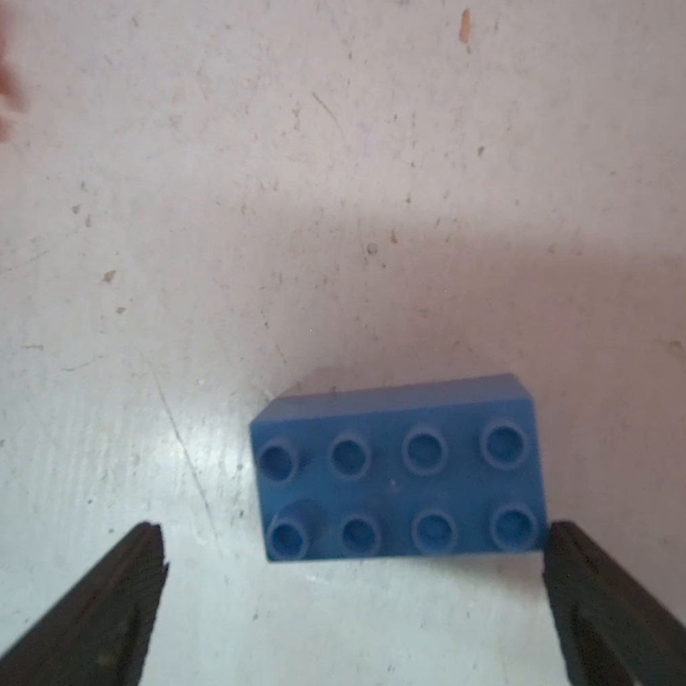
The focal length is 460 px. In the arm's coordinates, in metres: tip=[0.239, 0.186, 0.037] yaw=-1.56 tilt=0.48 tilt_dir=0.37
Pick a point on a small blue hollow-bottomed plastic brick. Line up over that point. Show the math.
Small blue hollow-bottomed plastic brick: pixel (390, 471)
Spot straight below the gripper: (351, 525)
Error right in the image ≈ 0.008 m
Error up in the image ≈ 0.011 m
Image right, in the arm's axes = (cos(yaw), sin(yaw)) = (cos(-1.56), sin(-1.56)) = (0.011, -1.000)
Image up, in the arm's axes = (-sin(yaw), cos(yaw)) = (1.000, 0.011)
Move = error right × image right + error up × image up = 0.008 × (0.011, -1.000) + 0.011 × (1.000, 0.011) = (0.011, -0.008) m
Target = tip + move = (0.239, 0.186) + (0.011, -0.008) = (0.250, 0.178) m
Length of the move = √(0.011² + (-0.008)²) = 0.014 m
Lined up already (within 0.02 m)? 0.014 < 0.02, so yes
